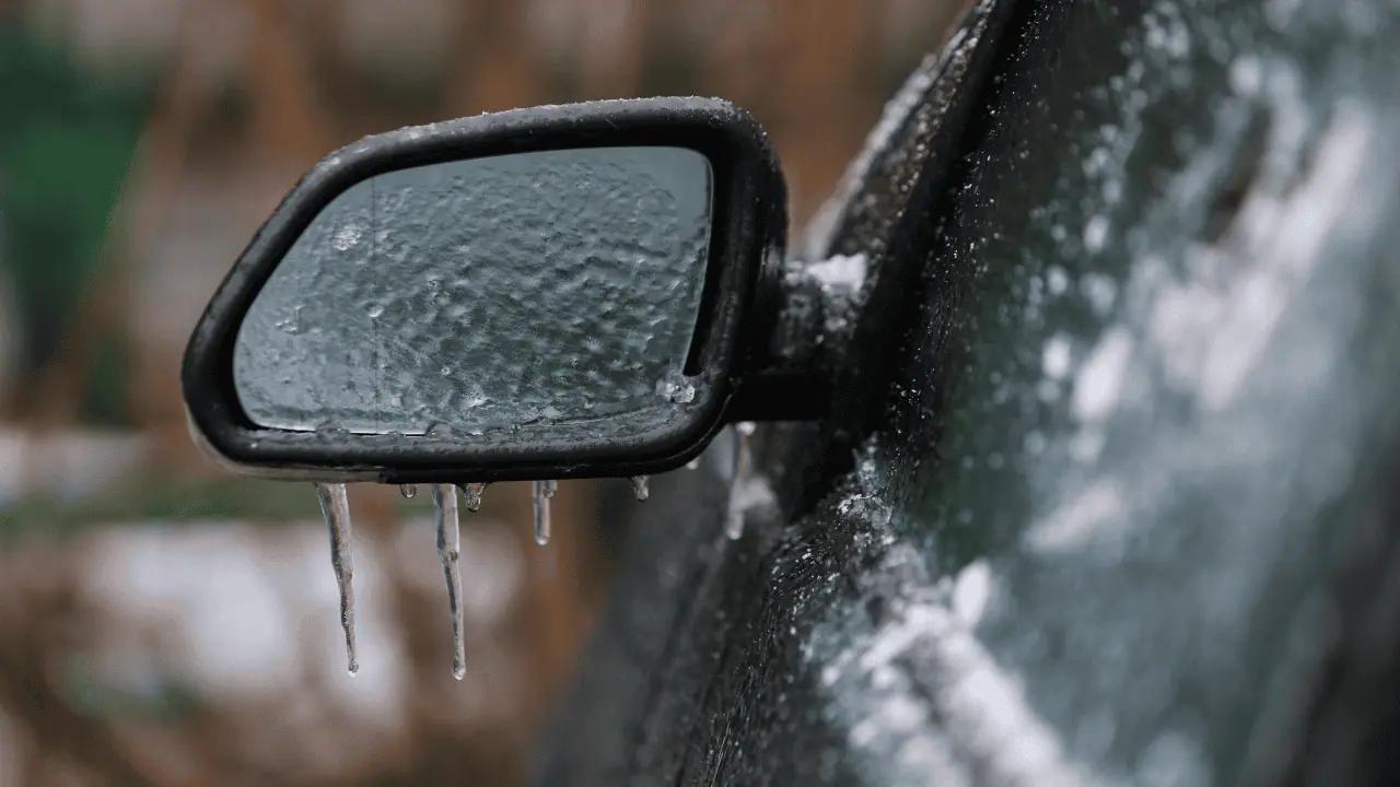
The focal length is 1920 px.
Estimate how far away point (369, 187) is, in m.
0.695
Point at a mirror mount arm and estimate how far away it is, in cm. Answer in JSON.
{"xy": [798, 349], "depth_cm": 70.5}
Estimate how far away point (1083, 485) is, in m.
0.538
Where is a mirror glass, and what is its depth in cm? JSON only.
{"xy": [486, 294], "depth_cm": 68.7}
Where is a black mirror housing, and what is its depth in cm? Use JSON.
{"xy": [535, 443], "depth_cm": 66.0}
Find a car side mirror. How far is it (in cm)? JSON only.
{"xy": [501, 300], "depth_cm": 68.8}
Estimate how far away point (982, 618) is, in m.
0.553
